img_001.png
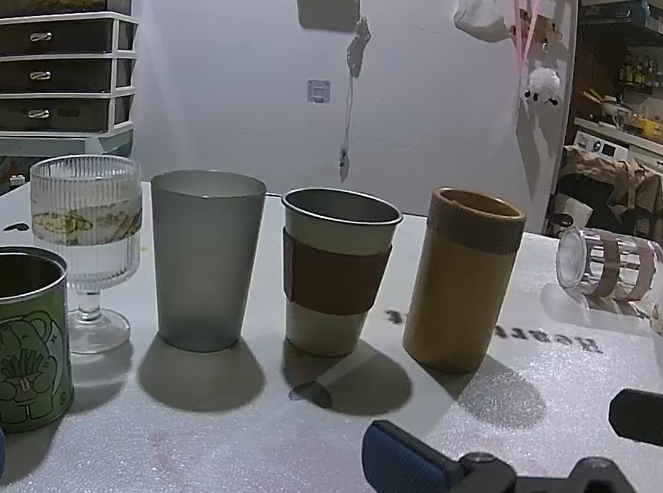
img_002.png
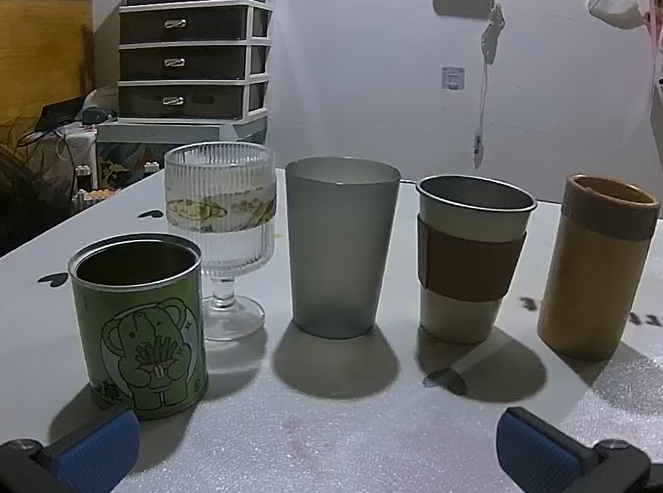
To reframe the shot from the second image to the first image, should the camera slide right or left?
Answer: Right
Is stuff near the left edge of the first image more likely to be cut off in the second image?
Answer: No
